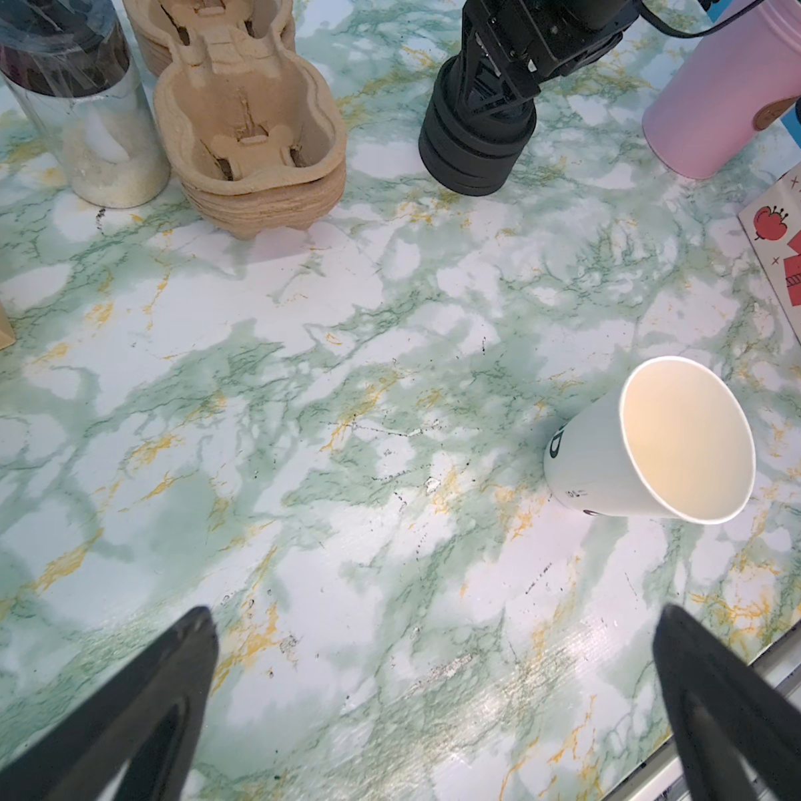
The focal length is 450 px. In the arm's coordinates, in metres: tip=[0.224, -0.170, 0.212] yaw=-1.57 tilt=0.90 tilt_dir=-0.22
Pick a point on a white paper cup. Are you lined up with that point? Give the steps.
White paper cup: pixel (652, 454)
Going straight down, the gripper lands at: (338, 594)
Gap right in the image ≈ 0.209 m
Gap up in the image ≈ 0.083 m
Image right, in the arm's axes = (cos(yaw), sin(yaw)) = (cos(-1.57), sin(-1.57)) = (0.001, -1.000)
Image up, in the arm's axes = (-sin(yaw), cos(yaw)) = (1.000, 0.001)
Move = gap right * image right + gap up * image up = 0.209 * (0.001, -1.000) + 0.083 * (1.000, 0.001) = (0.083, -0.209) m
Target = tip + move = (0.224, -0.170) + (0.083, -0.209) = (0.307, -0.379) m
Length of the move = sqrt(0.083^2 + (-0.209)^2) = 0.225 m
Lined up (within 0.02 m)? 0.225 >= 0.02, so no
